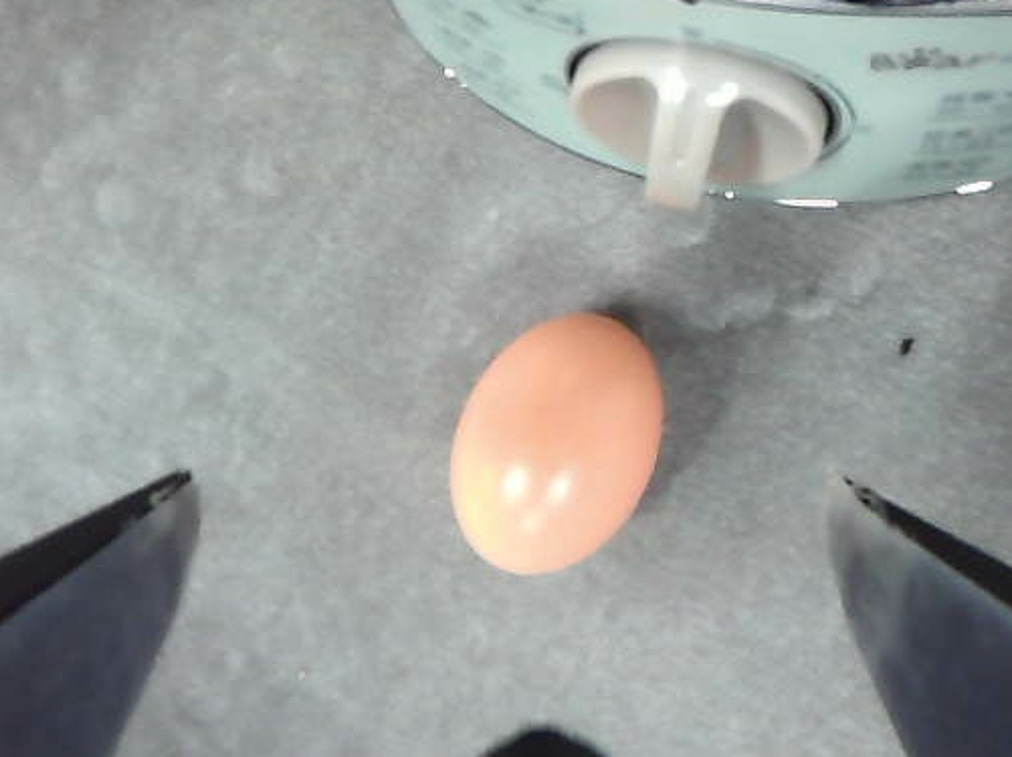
- the egg at (558, 437) span across: 42 millimeters
- width (the knob at (701, 114)): 36 millimeters
